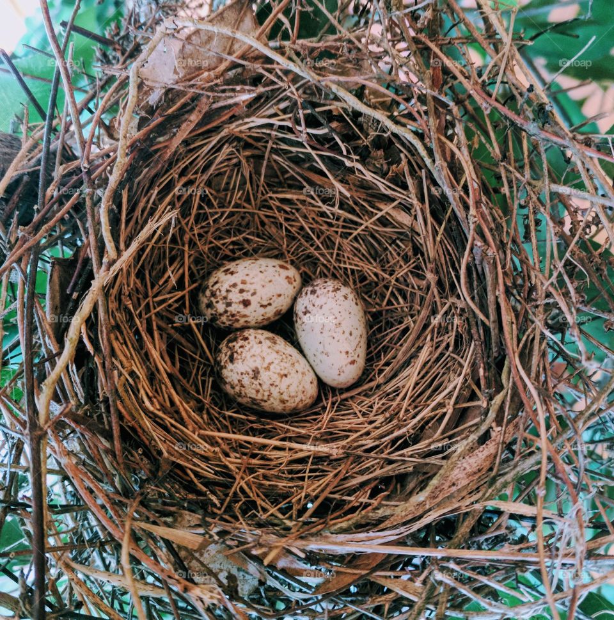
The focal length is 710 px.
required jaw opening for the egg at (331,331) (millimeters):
15
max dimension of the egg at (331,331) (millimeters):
24
